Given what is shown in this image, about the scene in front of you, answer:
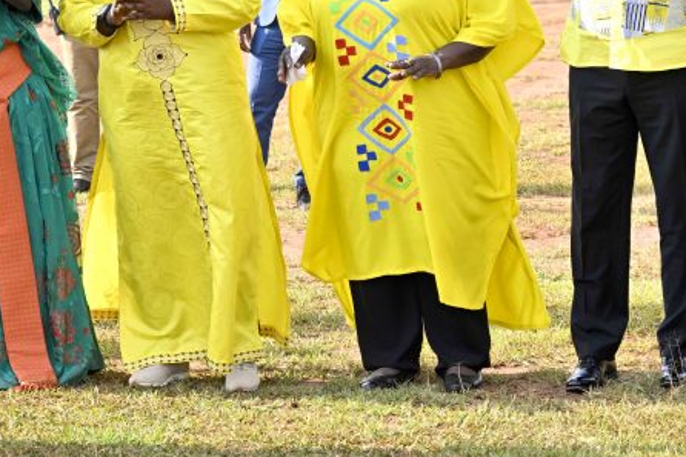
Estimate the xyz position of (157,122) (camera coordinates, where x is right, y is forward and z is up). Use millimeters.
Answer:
(-659, 6939, 377)

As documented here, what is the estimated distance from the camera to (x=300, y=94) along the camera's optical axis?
23.2 feet

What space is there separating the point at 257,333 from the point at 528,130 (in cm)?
765

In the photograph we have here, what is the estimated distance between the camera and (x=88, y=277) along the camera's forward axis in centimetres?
741

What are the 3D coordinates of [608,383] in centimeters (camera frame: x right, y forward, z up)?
(93, 700, -55)

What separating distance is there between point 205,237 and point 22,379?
2.72ft

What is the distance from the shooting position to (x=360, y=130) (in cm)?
689

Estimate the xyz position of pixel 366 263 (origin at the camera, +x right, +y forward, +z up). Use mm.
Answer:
(83, 6917, -124)

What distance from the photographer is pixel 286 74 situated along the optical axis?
6.81 metres

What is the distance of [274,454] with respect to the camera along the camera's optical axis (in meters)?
6.11

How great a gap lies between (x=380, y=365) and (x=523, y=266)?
2.04 feet

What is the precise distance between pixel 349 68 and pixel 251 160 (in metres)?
0.52

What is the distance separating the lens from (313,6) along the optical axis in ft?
22.5

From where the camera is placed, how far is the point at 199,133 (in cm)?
692

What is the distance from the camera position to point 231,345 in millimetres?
6901

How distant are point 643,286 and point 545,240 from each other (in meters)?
1.44

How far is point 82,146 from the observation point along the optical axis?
38.3ft

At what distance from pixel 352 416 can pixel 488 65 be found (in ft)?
4.32
